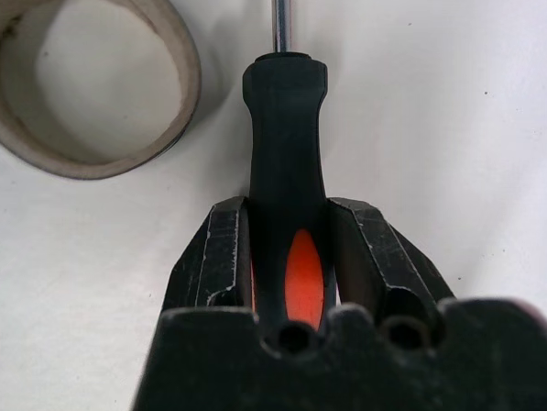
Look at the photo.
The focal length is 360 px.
If you measured straight from pixel (x=126, y=153) to pixel (x=541, y=43) with a ruler, what would you get in cm? A rough figure will do. Leave out the unit. 15
Depth estimate for pixel (x=465, y=374), please. [cm] A rough figure will do. Leave out the unit. 5
Estimate the camera's range to pixel (x=363, y=221). [cm] A rough figure will do. Leave out the unit. 8
Based on this photo, what's the distance between pixel (x=465, y=374) and pixel (x=331, y=242) in cm? A rough figure will do. Leave out the unit. 5
Pixel (x=541, y=43) farther than pixel (x=126, y=153) by in cm? A rough figure will do. Leave out the unit. 4
What depth does the camera see pixel (x=331, y=242) at in cm? A rough figure will do. Leave out the unit. 10
What's the length of the vector from pixel (x=483, y=100) to pixel (x=363, y=221) in cm? A rough figure will do. Leave out the unit. 8
What's the z-distance of pixel (x=483, y=100) from the camera in cm? A rough figure will do. Leave out the unit. 13
